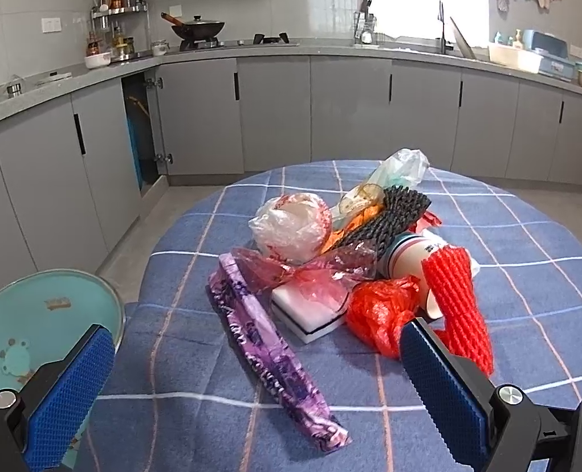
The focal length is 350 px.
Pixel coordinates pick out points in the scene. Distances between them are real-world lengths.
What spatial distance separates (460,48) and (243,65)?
1410 millimetres

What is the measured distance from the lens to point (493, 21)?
1.897 m

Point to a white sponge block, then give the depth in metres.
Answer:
(309, 314), 0.280 metres

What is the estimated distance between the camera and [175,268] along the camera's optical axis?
0.358 metres

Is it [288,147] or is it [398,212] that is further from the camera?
[288,147]

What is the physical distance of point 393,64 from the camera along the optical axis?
1634mm

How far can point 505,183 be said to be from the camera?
198.0 cm

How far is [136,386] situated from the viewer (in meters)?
0.251

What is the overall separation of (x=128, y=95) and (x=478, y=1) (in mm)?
2458

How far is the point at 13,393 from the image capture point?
57 millimetres

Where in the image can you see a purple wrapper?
[269,353]

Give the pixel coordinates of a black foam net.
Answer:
(389, 217)

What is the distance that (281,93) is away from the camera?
5.715 ft

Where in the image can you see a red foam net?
(458, 308)

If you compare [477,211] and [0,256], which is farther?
[0,256]

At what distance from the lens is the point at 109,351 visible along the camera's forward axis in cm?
9.8

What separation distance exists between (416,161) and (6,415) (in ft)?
1.287

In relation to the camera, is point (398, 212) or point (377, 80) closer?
point (398, 212)

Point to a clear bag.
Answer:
[295, 228]

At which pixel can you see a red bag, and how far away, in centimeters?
[383,314], 25.8 centimeters

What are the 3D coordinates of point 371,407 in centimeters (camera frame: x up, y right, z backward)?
(-12.2, 6.0, -22.6)

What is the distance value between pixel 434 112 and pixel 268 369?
1.900 metres

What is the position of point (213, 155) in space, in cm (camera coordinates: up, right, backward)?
(45.6, -43.5, -192.5)
